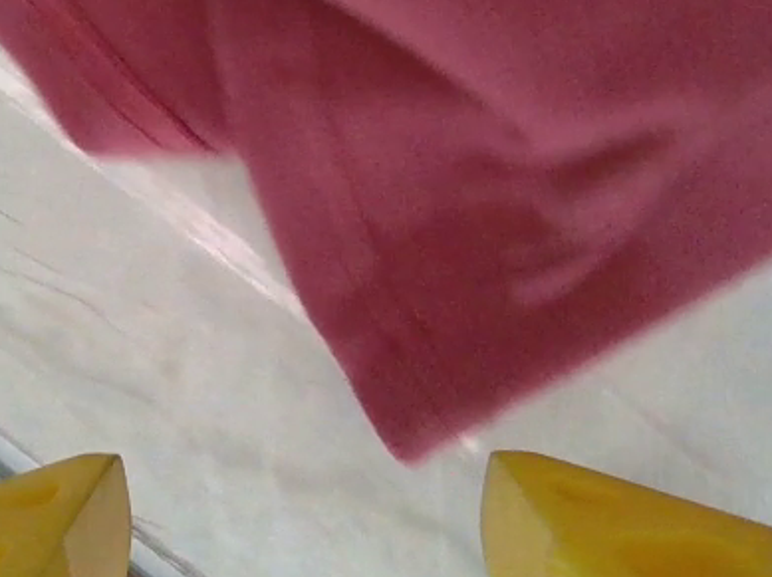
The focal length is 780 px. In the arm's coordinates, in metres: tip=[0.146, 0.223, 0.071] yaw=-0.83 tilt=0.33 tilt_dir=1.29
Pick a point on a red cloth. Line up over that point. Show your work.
Red cloth: at (548, 18)
Going straight down, the gripper lands at: (355, 327)
Error right in the image: about 0.032 m
Error up in the image: about 0.057 m
Image right, in the arm's axes = (cos(yaw), sin(yaw)) = (cos(-0.83), sin(-0.83)) = (0.675, -0.738)
Image up, in the arm's axes = (-sin(yaw), cos(yaw)) = (0.738, 0.675)
Move = error right * image right + error up * image up = 0.032 * (0.675, -0.738) + 0.057 * (0.738, 0.675) = (0.064, 0.015) m
Goal = tip + move = (0.146, 0.223) + (0.064, 0.015) = (0.210, 0.238) m
Distance to move = sqrt(0.064^2 + 0.015^2) = 0.066 m
Already lined up (within 0.02 m)? 0.066 >= 0.02, so no
